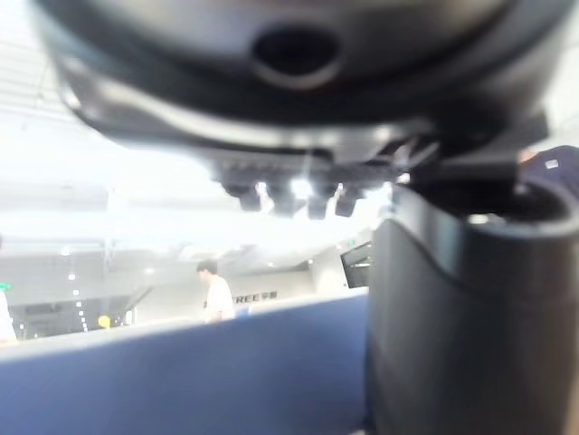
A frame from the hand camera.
Depth difference? the surface at x=224, y=339 vs. the surface at x=518, y=338. (Unit: centimetres)
Answer:
The depth gap between the surface at x=518, y=338 and the farther surface at x=224, y=339 is 3.0 cm.
Depth difference? the surface at x=273, y=363 vs. the surface at x=455, y=408. (Unit: centimetres)
Answer:
The depth gap between the surface at x=455, y=408 and the farther surface at x=273, y=363 is 2.9 cm.
Determine whether the surface at x=430, y=196 is positioned at a distance of less than 4 cm from the camera. Yes or no?
Answer:
no
If you stretched a string from the surface at x=147, y=395 straight to the surface at x=224, y=339, how long would it be? (Unit: centimetres)
Answer:
The surface at x=224, y=339 lies at a distance from the surface at x=147, y=395 of about 2.2 cm.
What's the camera depth reading for the surface at x=147, y=395? (Unit: centimetres)
Answer:
The z-distance from the camera to the surface at x=147, y=395 is 6.7 cm.
Checking: how far is the surface at x=314, y=123 from my camera right now? (Unit: centimetres)
Answer:
The surface at x=314, y=123 has a depth from the camera of 5.2 cm.
Work out how far the surface at x=518, y=338 is from the surface at x=314, y=123. (Unit: centimetres)
Answer:
Between the surface at x=518, y=338 and the surface at x=314, y=123, the distance is 5.4 cm.
